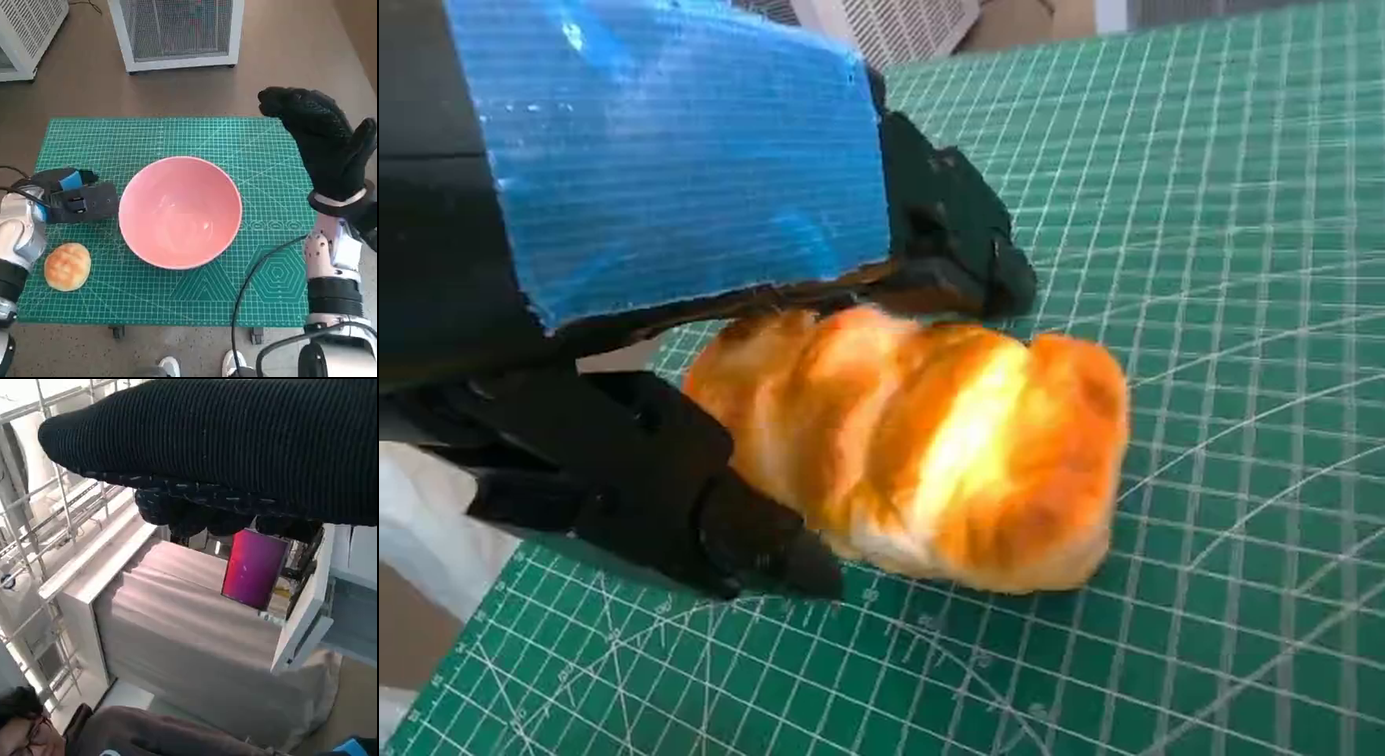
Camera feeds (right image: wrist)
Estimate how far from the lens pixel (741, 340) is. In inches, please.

6.0 inches.

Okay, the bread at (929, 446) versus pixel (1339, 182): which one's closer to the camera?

The bread at (929, 446).

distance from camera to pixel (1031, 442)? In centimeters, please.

11.9 centimeters.

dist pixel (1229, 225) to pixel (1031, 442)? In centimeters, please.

11.0 centimeters.

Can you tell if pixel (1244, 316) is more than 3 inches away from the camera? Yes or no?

Yes.

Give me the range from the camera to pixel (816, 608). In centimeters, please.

15.3 centimeters.

